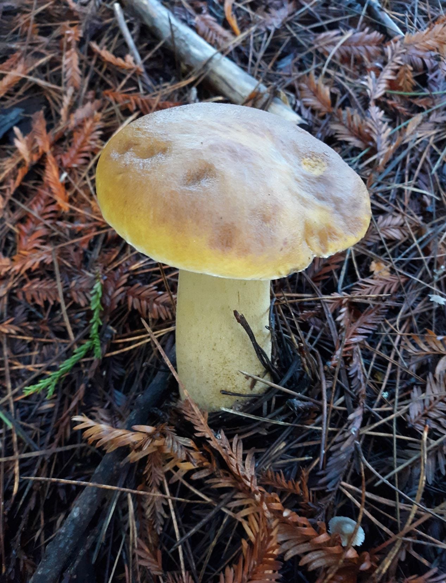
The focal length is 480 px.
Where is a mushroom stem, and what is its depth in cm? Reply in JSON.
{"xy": [219, 337], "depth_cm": 19.6}
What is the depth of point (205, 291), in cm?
18.7
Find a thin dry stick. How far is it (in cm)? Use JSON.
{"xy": [109, 488], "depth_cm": 18.0}
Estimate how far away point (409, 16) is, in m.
0.312
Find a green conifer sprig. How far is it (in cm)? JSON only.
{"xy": [78, 351], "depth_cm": 22.3}
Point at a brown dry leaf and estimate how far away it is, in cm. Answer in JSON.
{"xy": [351, 44], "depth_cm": 30.2}
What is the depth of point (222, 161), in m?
0.155
